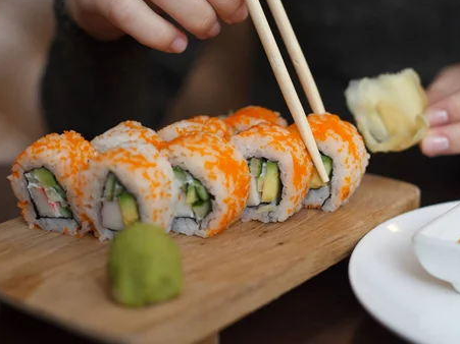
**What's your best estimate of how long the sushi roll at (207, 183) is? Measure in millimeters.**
48 millimeters.

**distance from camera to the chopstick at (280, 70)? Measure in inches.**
19.4 inches.

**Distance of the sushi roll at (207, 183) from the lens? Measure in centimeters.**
46.7 centimeters.

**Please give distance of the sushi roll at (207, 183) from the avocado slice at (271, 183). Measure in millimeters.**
40 millimeters.

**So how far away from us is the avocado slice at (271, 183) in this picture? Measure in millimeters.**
494 millimeters.

